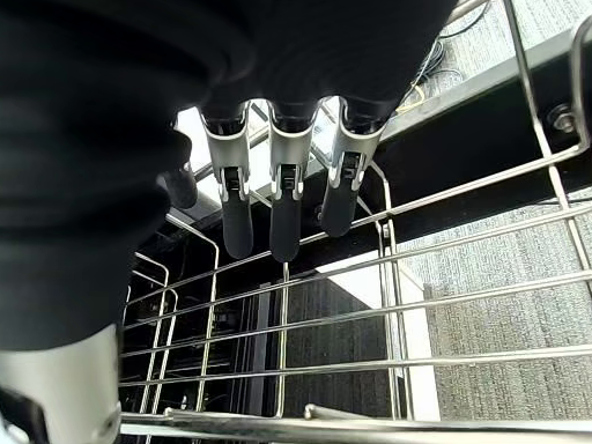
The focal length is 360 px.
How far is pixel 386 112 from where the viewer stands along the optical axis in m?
0.11

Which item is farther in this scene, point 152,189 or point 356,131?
point 356,131

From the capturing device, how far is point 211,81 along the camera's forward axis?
0.06 m

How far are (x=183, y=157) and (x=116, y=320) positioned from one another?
3.4 cm

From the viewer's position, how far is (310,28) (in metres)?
0.07

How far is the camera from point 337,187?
0.16 meters

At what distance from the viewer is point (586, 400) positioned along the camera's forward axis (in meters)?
0.50

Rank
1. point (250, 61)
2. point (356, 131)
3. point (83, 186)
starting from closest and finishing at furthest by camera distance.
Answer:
point (83, 186), point (250, 61), point (356, 131)

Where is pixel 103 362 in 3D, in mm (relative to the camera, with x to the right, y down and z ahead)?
(-37, 27, 65)

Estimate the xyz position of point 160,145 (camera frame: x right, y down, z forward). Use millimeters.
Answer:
(-21, -12, 56)

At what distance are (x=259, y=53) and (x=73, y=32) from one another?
3.5 cm

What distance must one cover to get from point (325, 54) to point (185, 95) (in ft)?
0.11

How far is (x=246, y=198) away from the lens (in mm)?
176

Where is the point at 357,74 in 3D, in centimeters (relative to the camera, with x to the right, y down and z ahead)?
(1.3, -3.2, 8.6)

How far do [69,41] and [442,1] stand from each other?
6.4 centimetres

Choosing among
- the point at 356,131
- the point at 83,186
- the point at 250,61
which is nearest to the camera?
the point at 83,186

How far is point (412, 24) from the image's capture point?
77mm

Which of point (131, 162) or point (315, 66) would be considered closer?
point (131, 162)

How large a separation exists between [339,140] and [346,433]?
0.11 meters

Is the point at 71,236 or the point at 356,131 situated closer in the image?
the point at 71,236

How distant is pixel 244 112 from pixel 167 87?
0.09 metres

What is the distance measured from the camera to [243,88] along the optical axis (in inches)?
3.31

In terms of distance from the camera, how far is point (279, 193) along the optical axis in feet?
0.55
